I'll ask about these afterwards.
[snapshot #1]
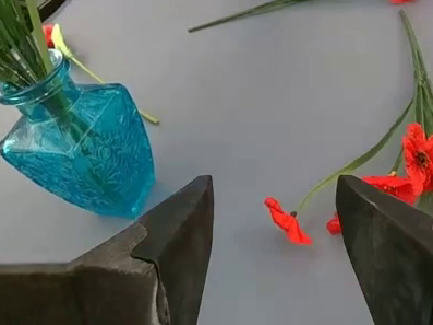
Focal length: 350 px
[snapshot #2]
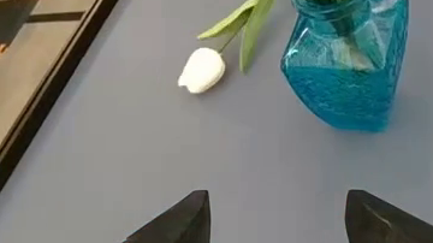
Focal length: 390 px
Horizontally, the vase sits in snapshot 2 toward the right.
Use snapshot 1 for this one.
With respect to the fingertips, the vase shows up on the left side of the frame.
